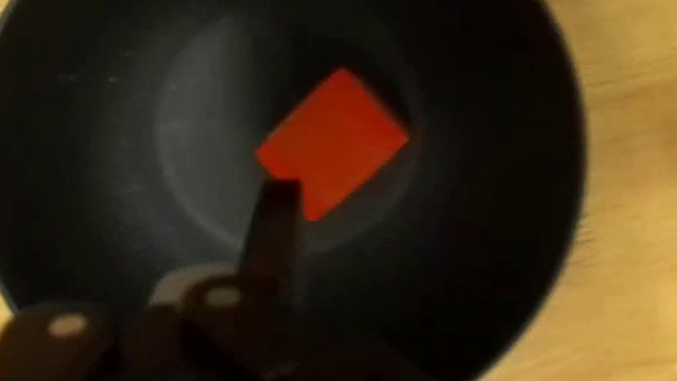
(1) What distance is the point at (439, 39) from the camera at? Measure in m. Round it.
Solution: 0.28 meters.
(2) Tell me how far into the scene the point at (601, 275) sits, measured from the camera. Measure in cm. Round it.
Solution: 32 centimeters.
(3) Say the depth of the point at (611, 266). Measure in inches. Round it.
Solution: 13 inches.
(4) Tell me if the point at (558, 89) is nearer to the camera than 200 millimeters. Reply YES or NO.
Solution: NO.
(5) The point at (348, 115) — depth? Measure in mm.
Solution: 263 millimeters.
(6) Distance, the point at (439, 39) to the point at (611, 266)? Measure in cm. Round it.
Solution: 11 centimeters.
